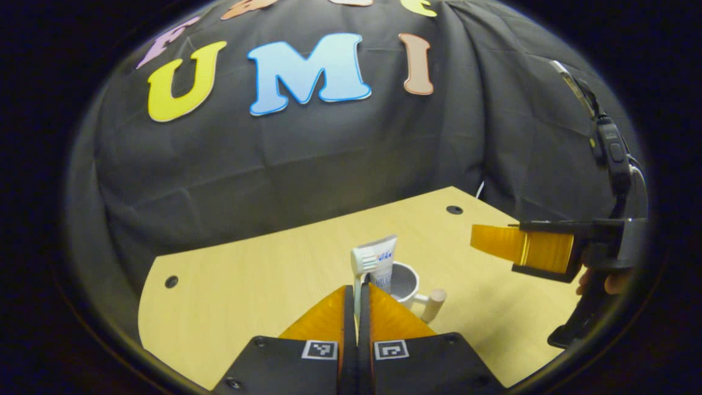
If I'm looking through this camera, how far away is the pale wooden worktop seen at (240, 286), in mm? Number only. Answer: 379
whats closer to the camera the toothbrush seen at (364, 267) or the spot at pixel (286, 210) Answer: toothbrush seen at (364, 267)
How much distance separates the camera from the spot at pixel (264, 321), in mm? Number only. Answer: 293
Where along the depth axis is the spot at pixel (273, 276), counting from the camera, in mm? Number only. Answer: 416
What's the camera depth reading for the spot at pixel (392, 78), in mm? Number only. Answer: 545
